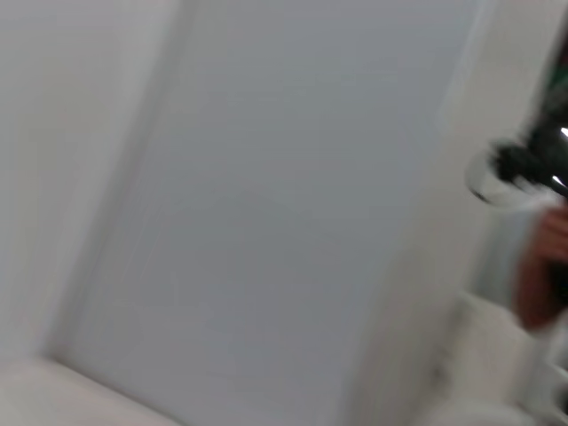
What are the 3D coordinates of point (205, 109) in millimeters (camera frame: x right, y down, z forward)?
(-100, -147, 749)

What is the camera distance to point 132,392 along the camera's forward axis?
0.73 meters

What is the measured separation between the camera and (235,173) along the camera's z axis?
29.11 inches

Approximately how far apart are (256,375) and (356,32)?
47.6 cm

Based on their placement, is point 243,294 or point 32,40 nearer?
point 32,40

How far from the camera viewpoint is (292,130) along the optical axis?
2.403 feet

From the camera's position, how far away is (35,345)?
650 mm

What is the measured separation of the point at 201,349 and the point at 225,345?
0.113ft

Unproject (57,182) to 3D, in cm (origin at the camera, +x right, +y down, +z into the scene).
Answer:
(-23.4, -3.5, 57.8)

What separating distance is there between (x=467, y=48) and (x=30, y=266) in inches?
23.27

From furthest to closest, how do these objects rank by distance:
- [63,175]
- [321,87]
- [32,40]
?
[321,87] > [63,175] > [32,40]

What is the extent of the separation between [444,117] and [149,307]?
0.47 m

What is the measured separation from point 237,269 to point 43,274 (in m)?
0.24

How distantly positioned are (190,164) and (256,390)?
1.036ft

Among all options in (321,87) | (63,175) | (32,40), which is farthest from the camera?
(321,87)

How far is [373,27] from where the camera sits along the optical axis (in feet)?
2.38

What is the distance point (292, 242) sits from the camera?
722mm

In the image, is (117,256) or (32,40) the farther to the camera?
(117,256)

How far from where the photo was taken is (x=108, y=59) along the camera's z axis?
584 millimetres

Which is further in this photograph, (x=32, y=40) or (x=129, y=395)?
(x=129, y=395)

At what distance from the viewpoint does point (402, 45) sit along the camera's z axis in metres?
0.72

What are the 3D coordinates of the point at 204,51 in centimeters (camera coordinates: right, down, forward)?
(-10.2, -22.8, 75.3)

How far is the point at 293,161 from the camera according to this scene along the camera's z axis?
730 mm
